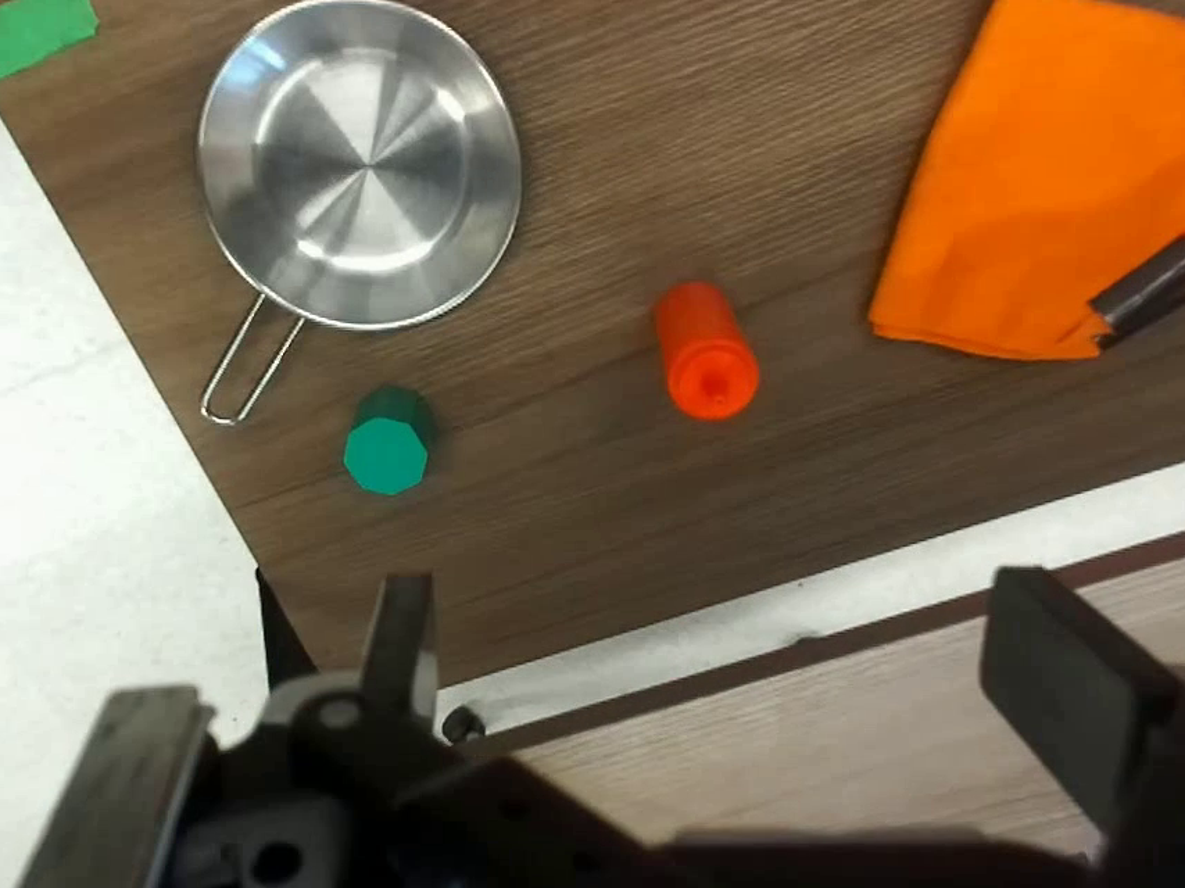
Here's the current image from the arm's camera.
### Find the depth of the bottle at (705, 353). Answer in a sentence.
The distance from the camera to the bottle at (705, 353) is 40.3 cm.

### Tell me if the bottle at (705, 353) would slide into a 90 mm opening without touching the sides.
yes

